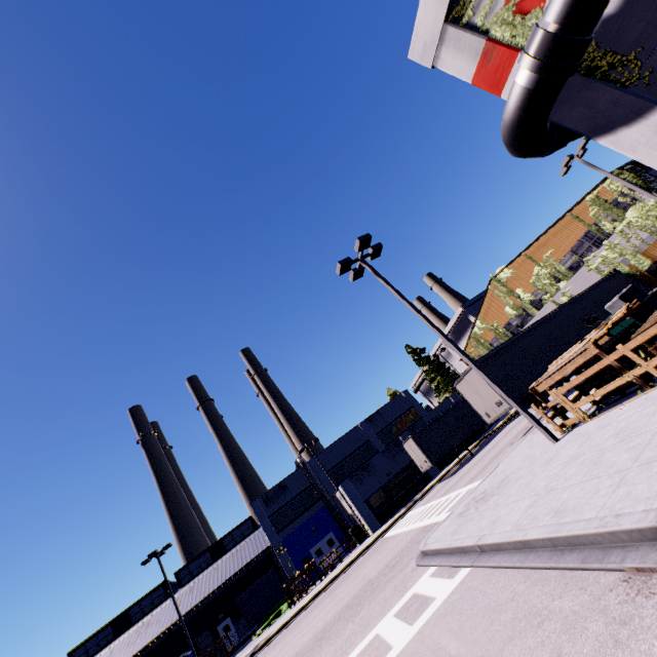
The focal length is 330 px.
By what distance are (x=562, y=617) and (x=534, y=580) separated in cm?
129

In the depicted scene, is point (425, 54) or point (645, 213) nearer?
point (425, 54)

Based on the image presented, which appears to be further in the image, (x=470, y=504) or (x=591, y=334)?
(x=470, y=504)

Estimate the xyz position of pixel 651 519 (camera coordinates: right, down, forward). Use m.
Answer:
(3.95, 2.34, 4.02)

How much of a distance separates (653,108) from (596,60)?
61.2 inches

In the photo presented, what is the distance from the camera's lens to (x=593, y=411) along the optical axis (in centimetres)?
1027

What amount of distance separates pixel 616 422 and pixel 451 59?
34.6 feet

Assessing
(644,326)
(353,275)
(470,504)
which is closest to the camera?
(644,326)

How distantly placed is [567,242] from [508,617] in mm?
27589

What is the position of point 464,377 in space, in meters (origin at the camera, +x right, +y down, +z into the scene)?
(7.65, 2.74, 18.47)

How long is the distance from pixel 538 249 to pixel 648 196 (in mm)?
7806

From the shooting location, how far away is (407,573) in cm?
1145

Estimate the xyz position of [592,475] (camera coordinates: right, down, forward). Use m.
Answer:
(5.11, 2.85, 6.35)

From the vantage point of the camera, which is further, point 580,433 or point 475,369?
point 475,369

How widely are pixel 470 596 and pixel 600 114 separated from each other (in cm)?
1061

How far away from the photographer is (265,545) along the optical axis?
1442 inches

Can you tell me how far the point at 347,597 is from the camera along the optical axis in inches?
608

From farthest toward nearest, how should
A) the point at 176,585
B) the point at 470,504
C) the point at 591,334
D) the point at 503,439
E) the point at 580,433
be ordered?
1. the point at 176,585
2. the point at 503,439
3. the point at 470,504
4. the point at 591,334
5. the point at 580,433

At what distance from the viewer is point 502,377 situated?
56.5 ft

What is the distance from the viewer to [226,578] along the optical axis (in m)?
34.5

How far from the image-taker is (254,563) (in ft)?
131

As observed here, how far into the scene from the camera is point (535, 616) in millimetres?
4629

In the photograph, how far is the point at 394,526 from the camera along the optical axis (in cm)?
2558
